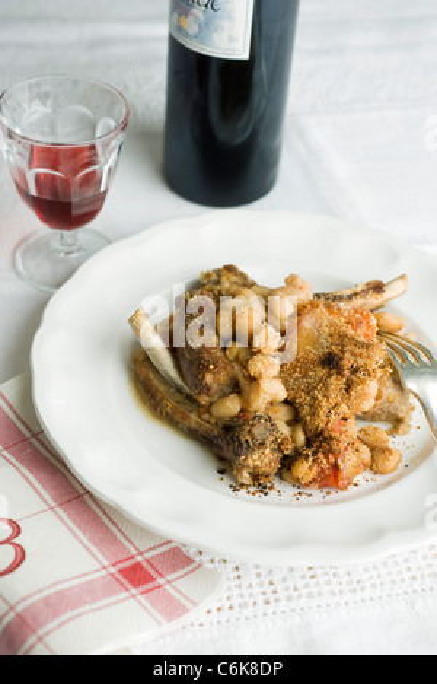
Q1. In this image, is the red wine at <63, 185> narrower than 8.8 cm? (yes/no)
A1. Yes

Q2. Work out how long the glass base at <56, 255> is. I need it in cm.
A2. 6.1 cm

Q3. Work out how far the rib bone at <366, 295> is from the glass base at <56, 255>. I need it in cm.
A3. 21.0 cm

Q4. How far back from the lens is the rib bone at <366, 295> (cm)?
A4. 77.6 cm

